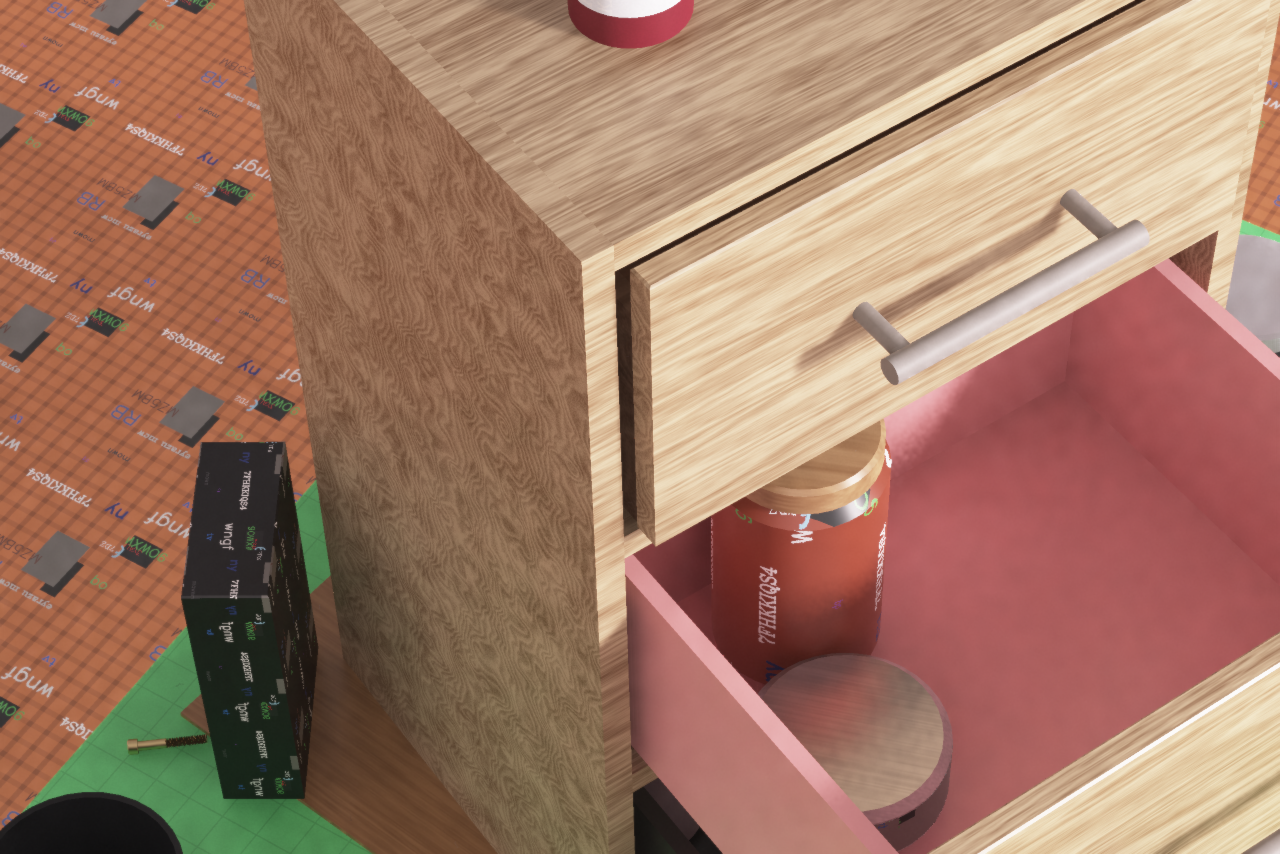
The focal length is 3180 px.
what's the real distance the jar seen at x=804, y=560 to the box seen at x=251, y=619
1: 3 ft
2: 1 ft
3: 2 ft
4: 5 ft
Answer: 2
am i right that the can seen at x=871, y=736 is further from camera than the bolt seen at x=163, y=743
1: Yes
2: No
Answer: 2
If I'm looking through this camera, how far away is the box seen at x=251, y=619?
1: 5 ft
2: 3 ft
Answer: 1
